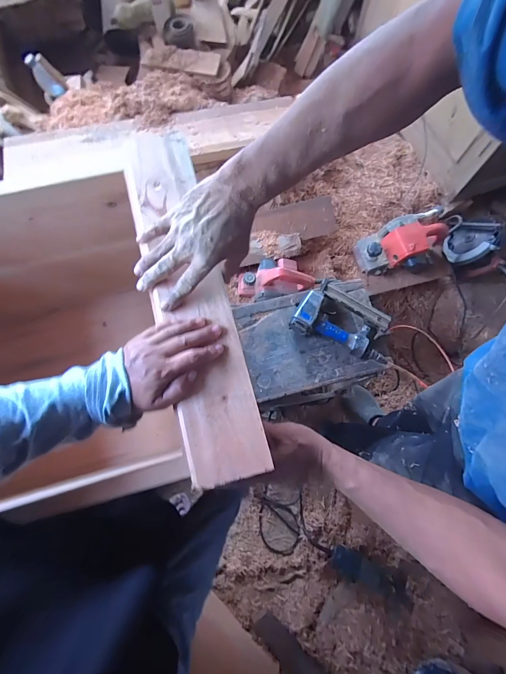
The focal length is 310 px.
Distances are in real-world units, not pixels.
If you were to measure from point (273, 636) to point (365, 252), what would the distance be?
4.511ft

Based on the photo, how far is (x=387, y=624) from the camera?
1073 millimetres

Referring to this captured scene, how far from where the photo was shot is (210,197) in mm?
332

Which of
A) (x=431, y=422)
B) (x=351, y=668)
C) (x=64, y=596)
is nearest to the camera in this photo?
(x=64, y=596)

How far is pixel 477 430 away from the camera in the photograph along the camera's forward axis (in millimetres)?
378

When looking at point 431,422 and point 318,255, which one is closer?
point 431,422

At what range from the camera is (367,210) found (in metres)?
1.31

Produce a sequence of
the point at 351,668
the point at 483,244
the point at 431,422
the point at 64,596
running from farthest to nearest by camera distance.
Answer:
the point at 483,244
the point at 351,668
the point at 431,422
the point at 64,596

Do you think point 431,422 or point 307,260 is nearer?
point 431,422

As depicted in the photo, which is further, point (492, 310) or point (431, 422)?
point (492, 310)

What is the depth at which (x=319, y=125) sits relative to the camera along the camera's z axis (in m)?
0.29

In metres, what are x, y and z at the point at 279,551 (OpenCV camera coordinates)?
(0.096, 0.780, 1.128)

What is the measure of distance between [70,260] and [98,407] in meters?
0.43

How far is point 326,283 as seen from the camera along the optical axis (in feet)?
2.69

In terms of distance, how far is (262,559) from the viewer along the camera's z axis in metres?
1.12

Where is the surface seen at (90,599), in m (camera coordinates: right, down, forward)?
(-0.180, 0.292, 0.346)

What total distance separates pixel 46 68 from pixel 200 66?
64.2cm

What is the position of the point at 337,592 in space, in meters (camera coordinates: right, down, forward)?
(0.298, 0.896, 1.092)

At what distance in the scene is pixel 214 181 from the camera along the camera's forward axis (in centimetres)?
33.1

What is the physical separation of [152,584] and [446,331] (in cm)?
136.6

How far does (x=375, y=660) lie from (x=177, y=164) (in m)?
1.54

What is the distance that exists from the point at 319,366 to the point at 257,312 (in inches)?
8.58

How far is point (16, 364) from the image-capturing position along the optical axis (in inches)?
29.83
